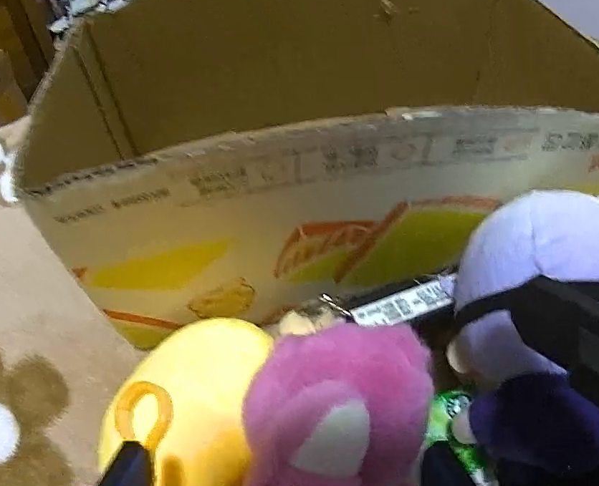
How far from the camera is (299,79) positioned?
10.23 inches

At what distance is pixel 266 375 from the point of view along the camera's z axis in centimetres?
11.0

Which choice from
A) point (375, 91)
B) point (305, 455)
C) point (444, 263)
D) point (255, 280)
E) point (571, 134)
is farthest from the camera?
point (375, 91)

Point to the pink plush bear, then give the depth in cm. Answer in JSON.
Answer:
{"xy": [315, 472], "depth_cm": 7.9}

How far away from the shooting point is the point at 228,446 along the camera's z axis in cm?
12.8

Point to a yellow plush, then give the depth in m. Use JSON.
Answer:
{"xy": [185, 424], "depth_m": 0.134}

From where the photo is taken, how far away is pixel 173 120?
0.260m

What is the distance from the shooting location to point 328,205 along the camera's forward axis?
145 millimetres

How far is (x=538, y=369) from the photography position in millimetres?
111

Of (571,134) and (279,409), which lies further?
(571,134)

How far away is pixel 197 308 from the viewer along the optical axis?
17.7cm

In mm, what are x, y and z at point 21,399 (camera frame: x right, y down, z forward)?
(-142, 73, 183)

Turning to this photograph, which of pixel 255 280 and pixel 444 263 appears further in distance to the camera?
pixel 444 263

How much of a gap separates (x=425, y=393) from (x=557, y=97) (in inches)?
7.74

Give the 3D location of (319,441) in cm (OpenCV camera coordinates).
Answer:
(0.4, 3.9, 8.1)

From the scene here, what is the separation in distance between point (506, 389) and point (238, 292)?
107 mm

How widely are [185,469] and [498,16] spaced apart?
0.293m

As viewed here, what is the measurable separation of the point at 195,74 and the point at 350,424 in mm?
219

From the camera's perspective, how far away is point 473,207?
6.37 inches
